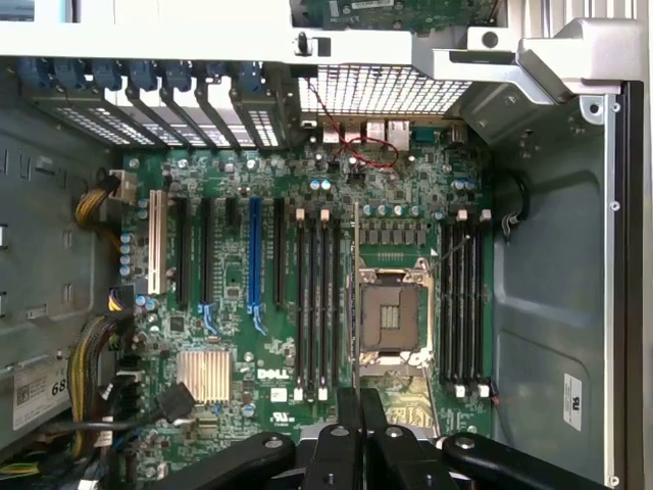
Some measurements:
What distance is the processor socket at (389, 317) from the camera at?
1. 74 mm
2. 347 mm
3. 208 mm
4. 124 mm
2. 347 mm
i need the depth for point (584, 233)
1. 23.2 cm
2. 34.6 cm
1. 23.2 cm
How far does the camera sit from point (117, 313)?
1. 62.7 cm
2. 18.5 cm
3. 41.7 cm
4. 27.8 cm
4. 27.8 cm
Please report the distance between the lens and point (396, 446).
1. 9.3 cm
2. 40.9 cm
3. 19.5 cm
1. 9.3 cm
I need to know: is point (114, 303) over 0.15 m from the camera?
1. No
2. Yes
2. Yes
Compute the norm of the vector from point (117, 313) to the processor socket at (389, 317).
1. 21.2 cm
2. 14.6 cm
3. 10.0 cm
1. 21.2 cm
